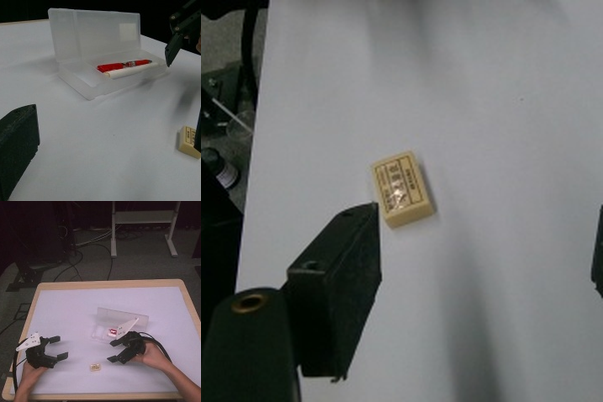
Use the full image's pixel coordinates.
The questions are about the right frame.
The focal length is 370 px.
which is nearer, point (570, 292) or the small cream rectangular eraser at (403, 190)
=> point (570, 292)
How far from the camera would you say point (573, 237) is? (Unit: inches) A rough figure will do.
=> around 6in
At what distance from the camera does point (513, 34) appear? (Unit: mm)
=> around 226mm
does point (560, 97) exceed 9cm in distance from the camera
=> yes
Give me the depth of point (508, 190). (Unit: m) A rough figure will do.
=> around 0.18m
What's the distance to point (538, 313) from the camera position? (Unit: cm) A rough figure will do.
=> around 15cm
